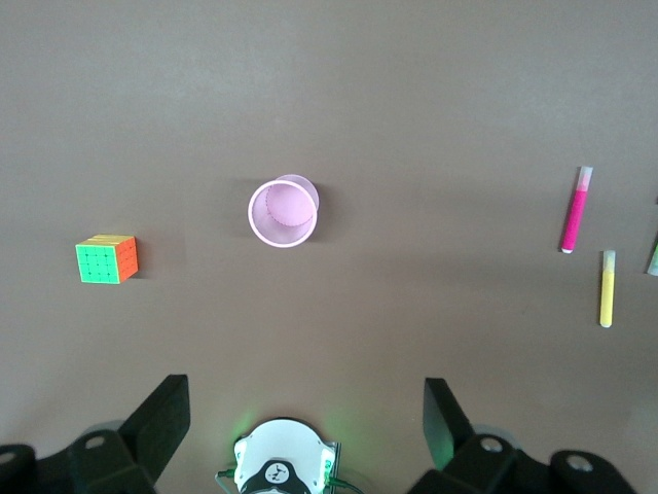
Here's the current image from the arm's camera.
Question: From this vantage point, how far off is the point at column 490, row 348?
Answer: It's roughly 68.0cm from the lens.

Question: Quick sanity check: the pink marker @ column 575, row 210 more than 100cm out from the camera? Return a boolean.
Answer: False

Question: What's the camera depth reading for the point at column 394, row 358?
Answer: The depth is 69.1cm.

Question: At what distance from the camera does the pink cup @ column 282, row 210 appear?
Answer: 61.0cm, roughly.

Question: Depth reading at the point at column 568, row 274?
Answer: It's about 63.7cm away.

